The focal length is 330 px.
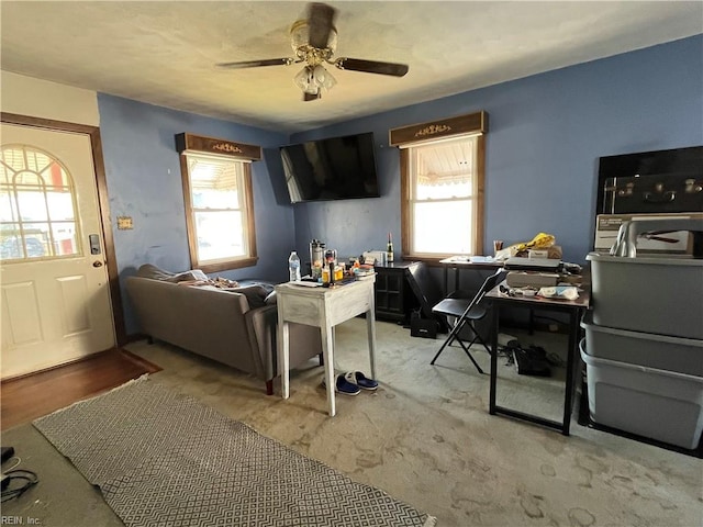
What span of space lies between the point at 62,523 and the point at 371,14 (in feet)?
10.3

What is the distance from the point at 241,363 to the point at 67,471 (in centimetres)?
105

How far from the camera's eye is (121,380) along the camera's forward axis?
2752 mm

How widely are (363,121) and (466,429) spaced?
385 centimetres

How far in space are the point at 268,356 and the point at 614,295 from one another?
83.0 inches

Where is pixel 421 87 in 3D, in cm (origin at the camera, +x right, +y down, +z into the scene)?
(72, -183, 345)

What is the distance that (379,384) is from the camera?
2.51m

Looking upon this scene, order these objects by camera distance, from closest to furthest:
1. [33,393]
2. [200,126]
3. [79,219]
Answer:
[33,393]
[79,219]
[200,126]

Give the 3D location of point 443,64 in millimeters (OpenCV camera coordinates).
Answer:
(801, -1742, 2904)

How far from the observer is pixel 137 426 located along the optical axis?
82.7 inches

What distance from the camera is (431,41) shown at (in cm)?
248

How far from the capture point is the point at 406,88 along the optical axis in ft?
11.4

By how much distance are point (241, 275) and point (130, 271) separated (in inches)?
54.7

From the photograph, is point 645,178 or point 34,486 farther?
point 645,178

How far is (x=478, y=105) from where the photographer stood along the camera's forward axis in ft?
11.8

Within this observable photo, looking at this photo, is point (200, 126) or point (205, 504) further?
point (200, 126)

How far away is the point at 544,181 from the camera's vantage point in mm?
3326

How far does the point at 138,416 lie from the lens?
2.21m

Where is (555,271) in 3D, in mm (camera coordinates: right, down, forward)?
(1455, 59, 2373)

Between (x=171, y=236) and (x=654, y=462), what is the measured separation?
4.42m

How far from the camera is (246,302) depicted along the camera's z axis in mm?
2305

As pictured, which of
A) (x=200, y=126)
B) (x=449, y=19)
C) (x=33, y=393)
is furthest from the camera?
(x=200, y=126)

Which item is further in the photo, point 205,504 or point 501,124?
point 501,124
